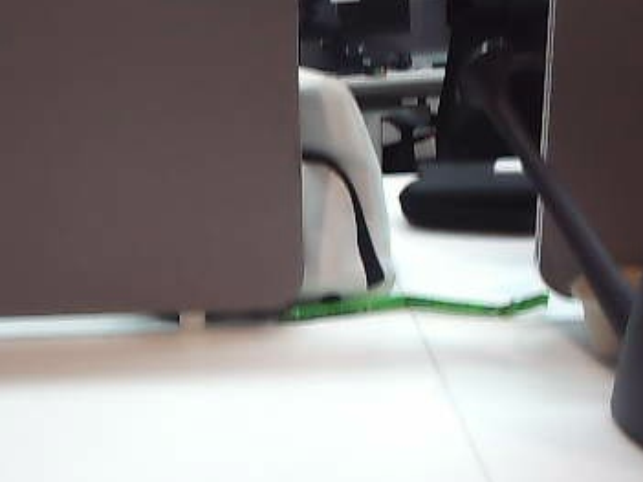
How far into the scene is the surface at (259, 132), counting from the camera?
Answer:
27.3 in or so.
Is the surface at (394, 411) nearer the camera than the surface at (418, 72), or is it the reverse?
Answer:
The surface at (394, 411), it seems.
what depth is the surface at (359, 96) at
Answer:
That's 143.4 in.
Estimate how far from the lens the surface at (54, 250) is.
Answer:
About 27.8 in from the camera.
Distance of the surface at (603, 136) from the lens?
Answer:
The camera is 27.9 in from the surface at (603, 136).
